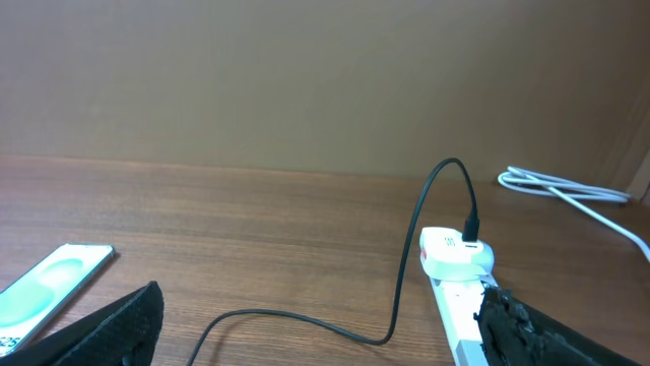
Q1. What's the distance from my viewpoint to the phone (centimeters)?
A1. The distance from the camera to the phone is 32.0 cm.

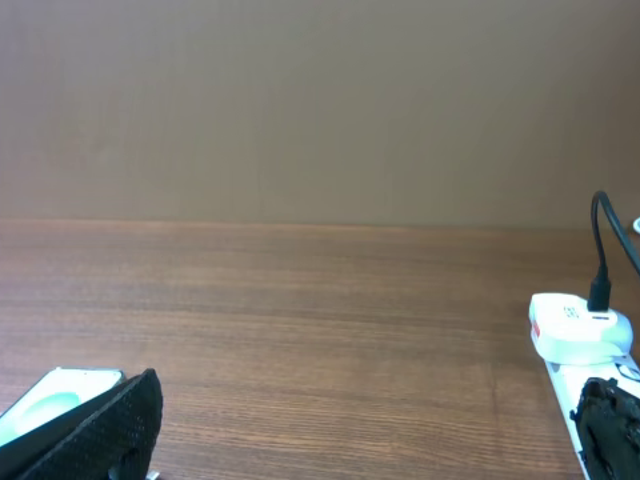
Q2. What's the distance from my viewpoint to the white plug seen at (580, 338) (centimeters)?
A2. The distance from the camera to the white plug seen at (580, 338) is 32.7 cm.

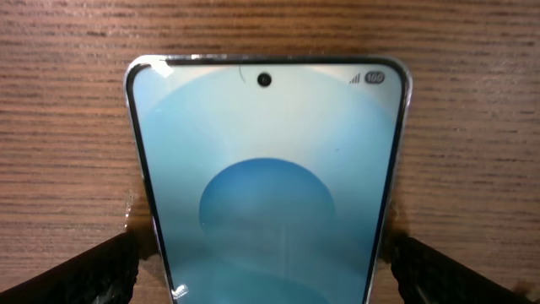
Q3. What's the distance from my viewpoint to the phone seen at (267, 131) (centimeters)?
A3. The distance from the camera to the phone is 7.3 cm.

